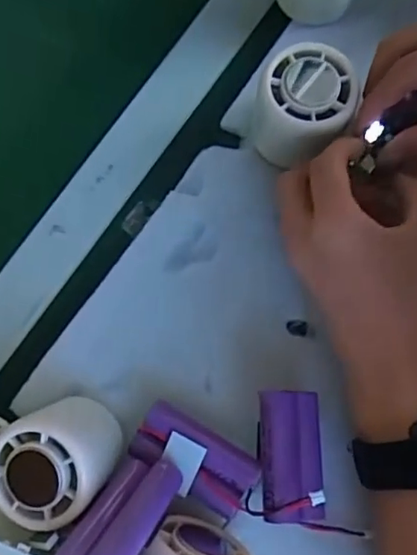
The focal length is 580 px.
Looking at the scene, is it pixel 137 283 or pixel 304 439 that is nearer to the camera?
pixel 304 439

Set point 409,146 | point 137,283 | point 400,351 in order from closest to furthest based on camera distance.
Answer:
point 400,351 < point 409,146 < point 137,283

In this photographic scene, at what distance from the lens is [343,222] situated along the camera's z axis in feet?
0.901

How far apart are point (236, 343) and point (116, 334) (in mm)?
72

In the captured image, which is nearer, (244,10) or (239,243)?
(239,243)

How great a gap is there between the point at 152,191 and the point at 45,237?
78mm

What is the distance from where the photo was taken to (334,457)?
318 millimetres

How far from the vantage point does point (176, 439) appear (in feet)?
0.993

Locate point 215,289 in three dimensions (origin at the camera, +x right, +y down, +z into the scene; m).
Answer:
(0.004, 0.008, 0.355)

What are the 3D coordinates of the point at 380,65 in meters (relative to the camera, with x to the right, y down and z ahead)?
(0.093, -0.115, 0.321)

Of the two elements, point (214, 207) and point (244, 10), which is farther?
point (244, 10)

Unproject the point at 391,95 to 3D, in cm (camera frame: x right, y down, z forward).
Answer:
(9.7, -9.6, 31.3)

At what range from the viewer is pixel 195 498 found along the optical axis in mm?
306

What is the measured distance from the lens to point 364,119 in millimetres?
321

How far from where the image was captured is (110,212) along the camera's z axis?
1.260 ft

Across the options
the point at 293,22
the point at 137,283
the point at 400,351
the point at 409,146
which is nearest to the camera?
the point at 400,351

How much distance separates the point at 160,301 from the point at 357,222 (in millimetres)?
130

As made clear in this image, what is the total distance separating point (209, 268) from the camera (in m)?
0.358

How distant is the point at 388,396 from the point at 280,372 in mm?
70

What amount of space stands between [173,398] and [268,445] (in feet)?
0.215

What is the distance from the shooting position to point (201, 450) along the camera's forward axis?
30.0 cm

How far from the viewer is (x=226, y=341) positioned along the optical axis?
0.346m

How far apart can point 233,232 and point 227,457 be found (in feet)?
0.453
